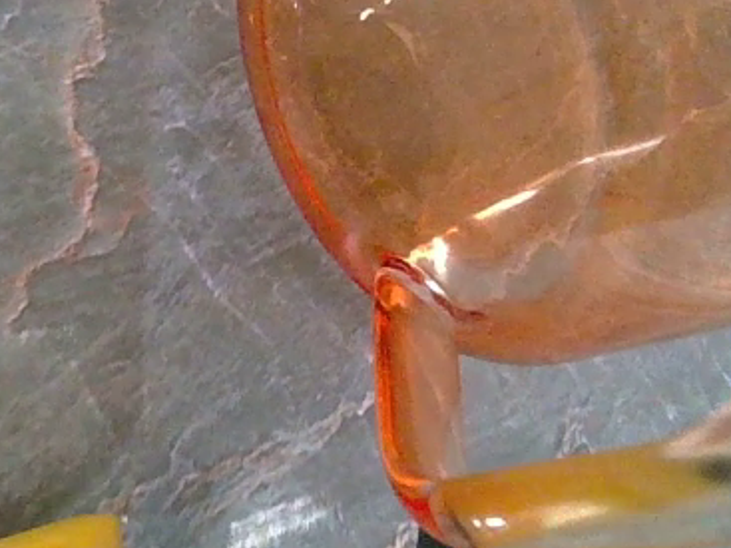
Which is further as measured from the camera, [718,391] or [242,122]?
[718,391]

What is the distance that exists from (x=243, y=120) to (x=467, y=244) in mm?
46

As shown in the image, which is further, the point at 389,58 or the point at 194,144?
the point at 389,58

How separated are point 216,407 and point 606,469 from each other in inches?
2.16

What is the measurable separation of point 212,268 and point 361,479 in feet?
0.136

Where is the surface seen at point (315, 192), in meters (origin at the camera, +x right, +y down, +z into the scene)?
(-0.008, -0.013, 0.121)

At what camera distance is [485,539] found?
7.7 centimetres

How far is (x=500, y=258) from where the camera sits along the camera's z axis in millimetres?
144

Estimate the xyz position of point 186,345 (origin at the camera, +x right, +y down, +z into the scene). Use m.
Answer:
(-0.025, 0.010, 0.107)

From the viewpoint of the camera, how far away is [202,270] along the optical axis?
109 mm

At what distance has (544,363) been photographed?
5.97 inches

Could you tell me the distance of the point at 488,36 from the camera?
0.148 meters

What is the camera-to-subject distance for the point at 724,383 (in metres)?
0.189

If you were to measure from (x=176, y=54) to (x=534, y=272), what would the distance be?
77 mm

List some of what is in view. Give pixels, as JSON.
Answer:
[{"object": "orange glass server", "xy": [471, 80]}]

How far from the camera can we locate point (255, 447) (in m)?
0.113

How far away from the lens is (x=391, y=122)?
13.2 centimetres

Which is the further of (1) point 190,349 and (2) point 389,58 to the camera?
(2) point 389,58
